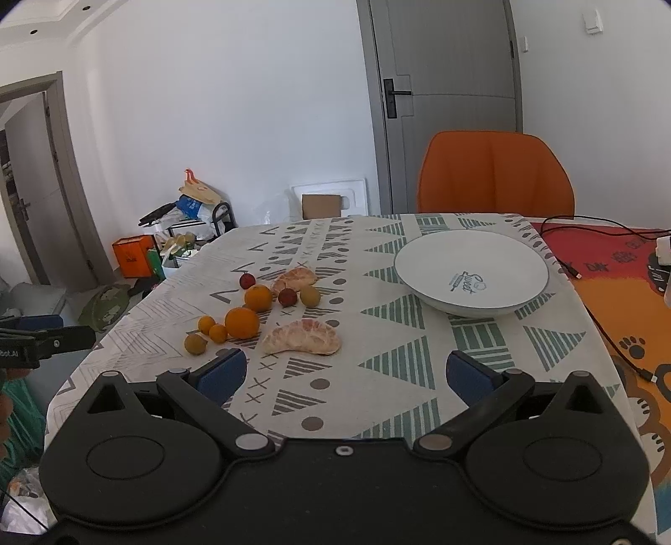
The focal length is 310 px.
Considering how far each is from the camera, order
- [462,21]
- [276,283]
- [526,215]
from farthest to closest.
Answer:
[462,21]
[526,215]
[276,283]

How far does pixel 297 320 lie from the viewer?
0.353 m

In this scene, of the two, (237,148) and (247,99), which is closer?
(247,99)

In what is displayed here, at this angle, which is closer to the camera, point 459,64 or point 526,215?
point 526,215

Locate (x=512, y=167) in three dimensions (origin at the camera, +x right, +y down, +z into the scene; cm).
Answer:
(48.4, -32.2, 77.8)

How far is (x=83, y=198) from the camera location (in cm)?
189.6

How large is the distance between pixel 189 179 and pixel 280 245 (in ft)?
5.565

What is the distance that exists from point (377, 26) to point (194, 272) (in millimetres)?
1632

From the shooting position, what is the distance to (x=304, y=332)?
341 millimetres

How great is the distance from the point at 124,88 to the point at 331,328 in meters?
2.538

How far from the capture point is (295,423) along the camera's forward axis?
0.829 feet

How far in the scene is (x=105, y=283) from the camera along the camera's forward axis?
228.8 cm

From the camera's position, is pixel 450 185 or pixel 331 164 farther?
pixel 331 164

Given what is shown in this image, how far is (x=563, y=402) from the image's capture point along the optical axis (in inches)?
2.45

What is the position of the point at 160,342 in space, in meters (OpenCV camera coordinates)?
(-0.253, 0.087, 0.369)

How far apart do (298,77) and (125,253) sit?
6.396 feet

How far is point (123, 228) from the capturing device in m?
2.227

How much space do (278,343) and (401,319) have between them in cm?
14.3

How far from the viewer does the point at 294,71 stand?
1.505 m

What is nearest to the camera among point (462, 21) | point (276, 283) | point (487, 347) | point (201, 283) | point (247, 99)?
point (487, 347)

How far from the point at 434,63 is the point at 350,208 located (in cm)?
101.0

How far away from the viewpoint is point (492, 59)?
1285mm

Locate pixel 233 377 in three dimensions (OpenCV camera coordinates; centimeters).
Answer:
(-4.6, 4.1, 12.0)
